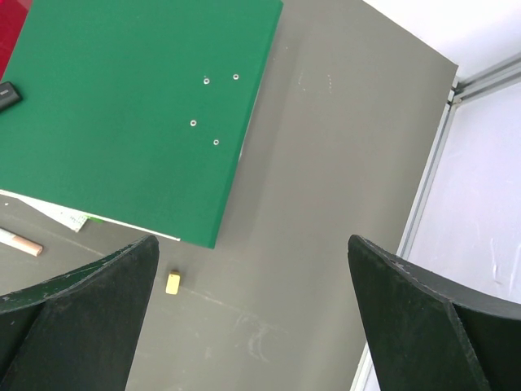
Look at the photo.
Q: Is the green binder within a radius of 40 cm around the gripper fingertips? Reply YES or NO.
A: YES
